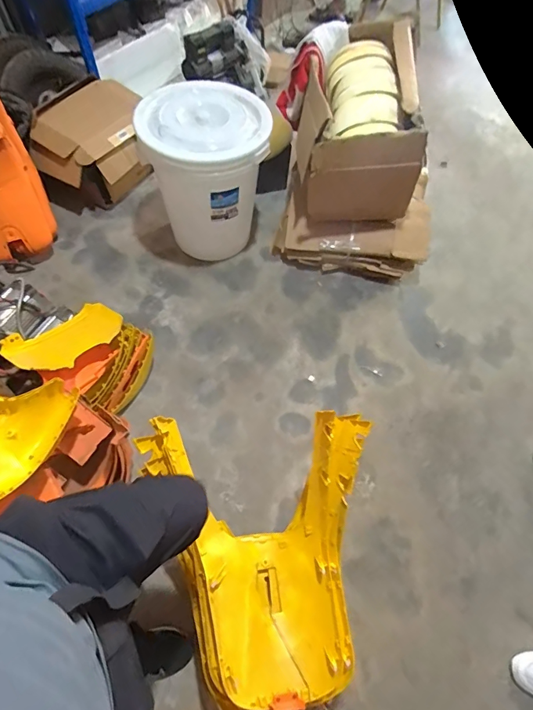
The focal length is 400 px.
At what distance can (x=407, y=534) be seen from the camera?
1.216 m

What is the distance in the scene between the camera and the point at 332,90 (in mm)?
1449

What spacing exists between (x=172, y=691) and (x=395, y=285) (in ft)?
5.070

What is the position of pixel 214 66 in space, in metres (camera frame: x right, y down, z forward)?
(-0.232, -1.290, 1.788)

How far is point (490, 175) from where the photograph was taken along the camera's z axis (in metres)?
2.115

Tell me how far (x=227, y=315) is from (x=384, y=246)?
0.680 m

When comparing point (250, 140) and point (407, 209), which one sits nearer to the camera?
point (250, 140)

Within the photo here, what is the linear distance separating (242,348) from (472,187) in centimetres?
152.1

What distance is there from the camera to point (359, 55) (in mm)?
1440

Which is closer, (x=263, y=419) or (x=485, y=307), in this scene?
(x=263, y=419)

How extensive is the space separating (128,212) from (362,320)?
1.163 meters

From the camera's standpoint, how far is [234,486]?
4.292 feet

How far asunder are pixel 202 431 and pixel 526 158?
226.1 centimetres

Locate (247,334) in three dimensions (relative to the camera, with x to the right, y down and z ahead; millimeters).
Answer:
(-73, -78, 1553)

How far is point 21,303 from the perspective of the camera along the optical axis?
1288 millimetres

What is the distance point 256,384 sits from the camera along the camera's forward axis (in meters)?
1.452

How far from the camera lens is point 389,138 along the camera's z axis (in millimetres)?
1252

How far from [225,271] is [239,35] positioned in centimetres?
106.2

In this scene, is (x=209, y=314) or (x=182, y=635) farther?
(x=209, y=314)

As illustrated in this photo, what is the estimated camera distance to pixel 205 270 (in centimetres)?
165.4

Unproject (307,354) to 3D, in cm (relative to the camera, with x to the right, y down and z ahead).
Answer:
(15.7, -0.1, 153.3)

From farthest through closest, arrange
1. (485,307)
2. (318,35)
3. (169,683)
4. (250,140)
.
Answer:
1. (485,307)
2. (318,35)
3. (250,140)
4. (169,683)

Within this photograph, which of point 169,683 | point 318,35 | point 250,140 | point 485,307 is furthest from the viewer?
point 485,307
